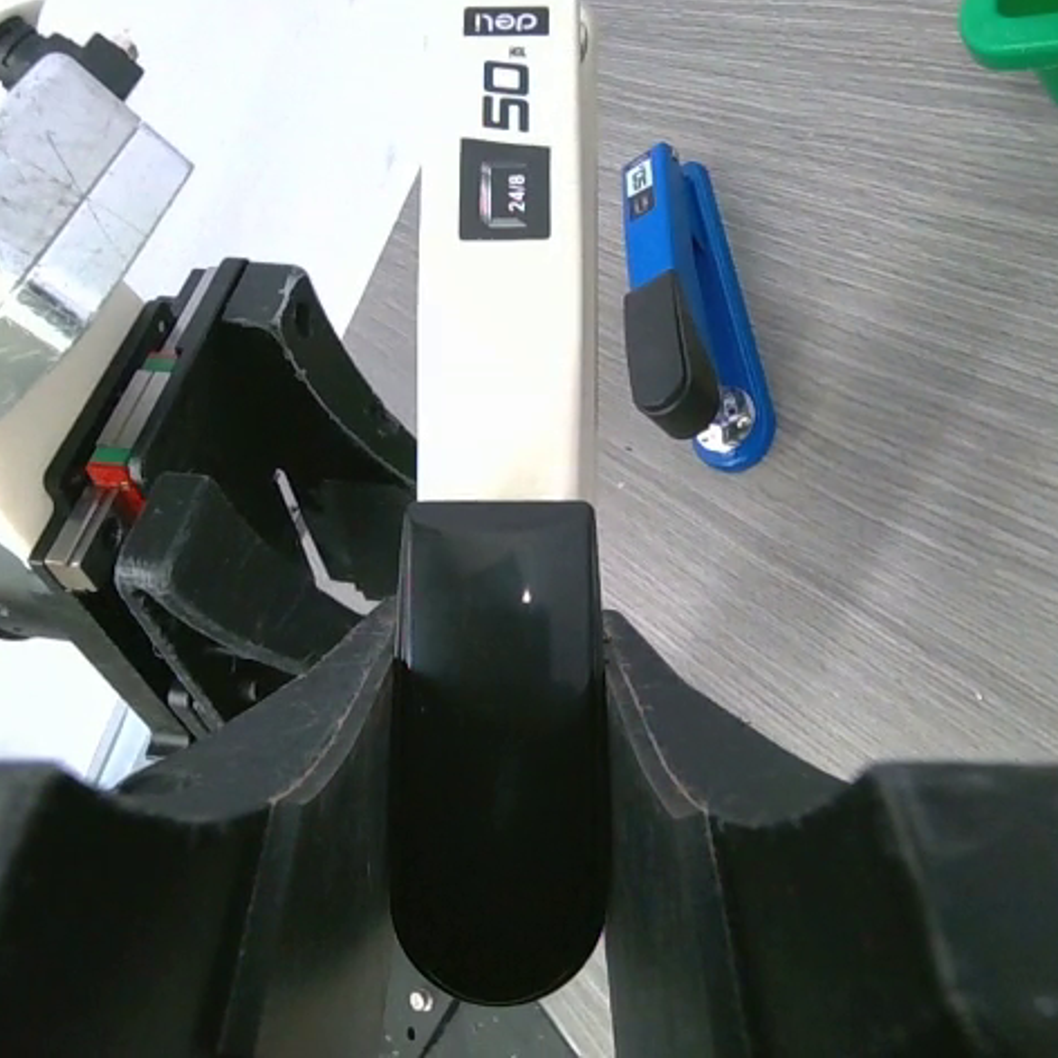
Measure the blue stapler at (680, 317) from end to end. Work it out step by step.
Physical span ≈ 14.6 cm
Edges: (636, 159), (722, 468)
Span in the image = √((722 - 636)² + (468 - 159)²) = 321 px
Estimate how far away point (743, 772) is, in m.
0.079
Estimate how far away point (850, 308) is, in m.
0.352
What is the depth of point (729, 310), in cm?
37.6
